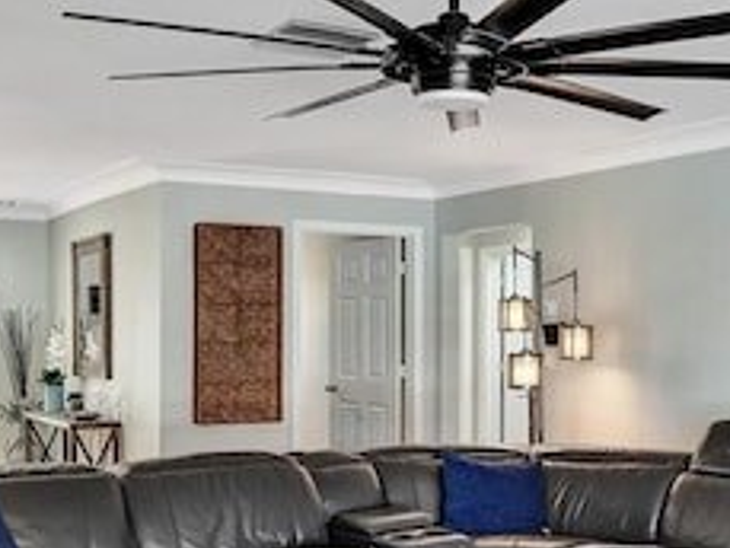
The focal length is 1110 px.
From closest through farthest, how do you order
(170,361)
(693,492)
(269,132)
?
(693,492)
(269,132)
(170,361)

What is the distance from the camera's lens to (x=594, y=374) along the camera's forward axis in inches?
241

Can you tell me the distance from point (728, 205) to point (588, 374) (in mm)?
1327

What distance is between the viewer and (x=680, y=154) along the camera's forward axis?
5590 mm

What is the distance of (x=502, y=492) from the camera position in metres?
5.09

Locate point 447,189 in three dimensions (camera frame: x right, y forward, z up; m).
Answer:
(0.56, 7.44, 0.55)

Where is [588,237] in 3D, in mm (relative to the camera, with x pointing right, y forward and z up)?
(1258, 6184, 197)

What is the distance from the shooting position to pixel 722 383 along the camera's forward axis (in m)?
5.31

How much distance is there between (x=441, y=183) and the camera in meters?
7.35

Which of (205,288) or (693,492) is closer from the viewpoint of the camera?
(693,492)

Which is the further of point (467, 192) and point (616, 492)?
point (467, 192)

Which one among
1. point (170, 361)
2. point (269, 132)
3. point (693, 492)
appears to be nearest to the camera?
point (693, 492)

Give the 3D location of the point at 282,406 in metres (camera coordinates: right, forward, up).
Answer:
(-0.52, 7.10, -0.86)

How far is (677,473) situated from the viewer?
4.96m

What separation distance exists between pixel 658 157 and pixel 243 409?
2988 mm

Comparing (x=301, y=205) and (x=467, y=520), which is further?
(x=301, y=205)

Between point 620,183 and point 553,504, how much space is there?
1.88 metres

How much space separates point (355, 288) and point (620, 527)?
3349 millimetres

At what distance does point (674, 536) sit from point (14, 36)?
3.28 m

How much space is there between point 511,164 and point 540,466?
2073mm

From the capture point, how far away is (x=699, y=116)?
516cm

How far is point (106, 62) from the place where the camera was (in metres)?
4.28

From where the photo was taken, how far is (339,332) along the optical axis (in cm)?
800
